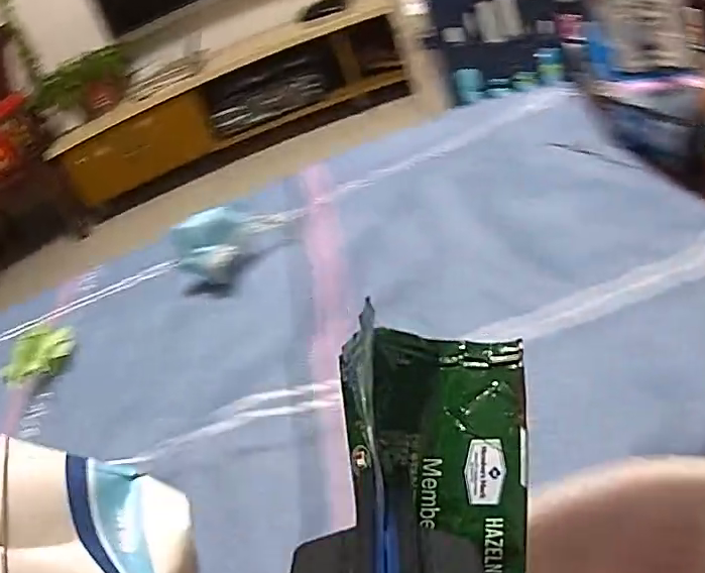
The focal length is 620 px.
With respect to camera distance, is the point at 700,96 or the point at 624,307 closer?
the point at 624,307

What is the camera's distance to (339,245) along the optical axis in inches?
22.62

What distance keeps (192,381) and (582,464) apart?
1.024ft

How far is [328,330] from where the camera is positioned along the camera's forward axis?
1.528ft

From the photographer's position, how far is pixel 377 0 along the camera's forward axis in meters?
2.34

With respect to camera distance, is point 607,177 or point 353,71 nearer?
point 607,177

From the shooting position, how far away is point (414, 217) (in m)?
0.55

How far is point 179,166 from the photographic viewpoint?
8.362ft

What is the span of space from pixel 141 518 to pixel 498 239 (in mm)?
350

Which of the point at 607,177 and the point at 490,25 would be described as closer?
the point at 607,177

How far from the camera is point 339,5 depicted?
7.977 ft

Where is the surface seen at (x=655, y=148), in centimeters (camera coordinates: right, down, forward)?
(26.7, -12.7, 49.9)

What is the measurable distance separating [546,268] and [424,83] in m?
1.58

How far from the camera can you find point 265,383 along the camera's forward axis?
44.5 centimetres

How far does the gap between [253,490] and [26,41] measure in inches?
112.05

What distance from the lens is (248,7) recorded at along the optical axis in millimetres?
2518

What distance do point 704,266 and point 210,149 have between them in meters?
2.23

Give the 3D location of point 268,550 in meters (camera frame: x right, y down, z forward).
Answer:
(-0.049, 0.148, 0.326)

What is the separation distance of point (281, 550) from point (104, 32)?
2742 mm

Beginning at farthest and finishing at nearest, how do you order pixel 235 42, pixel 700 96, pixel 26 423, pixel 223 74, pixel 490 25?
pixel 235 42, pixel 223 74, pixel 490 25, pixel 26 423, pixel 700 96

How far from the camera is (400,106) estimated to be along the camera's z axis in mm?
2340

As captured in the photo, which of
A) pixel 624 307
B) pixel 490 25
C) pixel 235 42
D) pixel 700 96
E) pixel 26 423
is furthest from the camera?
pixel 235 42

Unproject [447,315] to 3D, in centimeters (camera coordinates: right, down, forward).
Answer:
(6.8, 2.0, 44.1)
